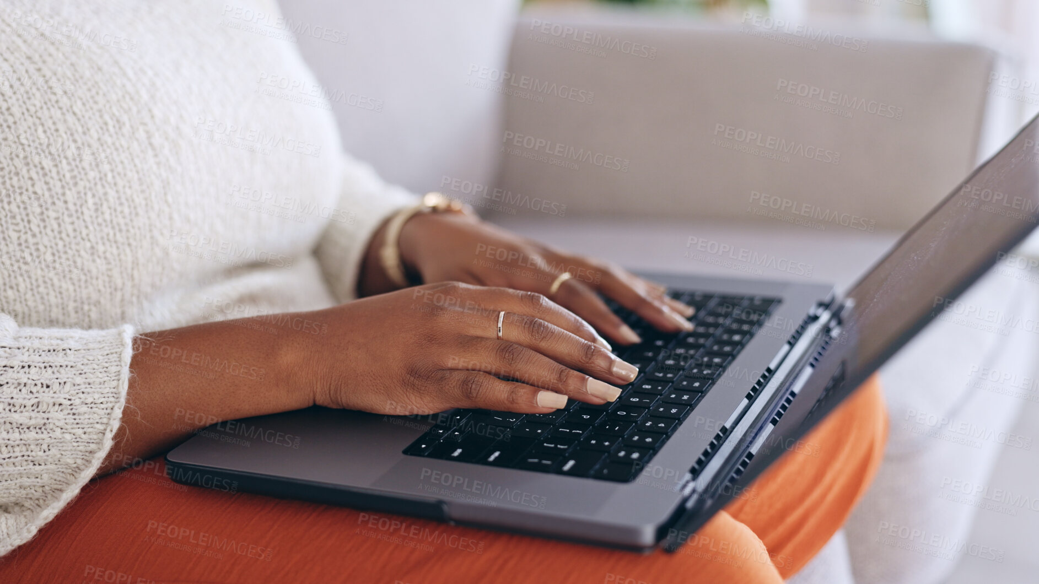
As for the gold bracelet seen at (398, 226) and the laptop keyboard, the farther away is the gold bracelet.
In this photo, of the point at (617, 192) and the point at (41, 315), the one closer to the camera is the point at (41, 315).
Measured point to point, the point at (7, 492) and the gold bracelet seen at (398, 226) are 30.8cm apart.
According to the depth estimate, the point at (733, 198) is 106.4cm from the camera.
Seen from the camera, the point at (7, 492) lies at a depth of 53.7cm.
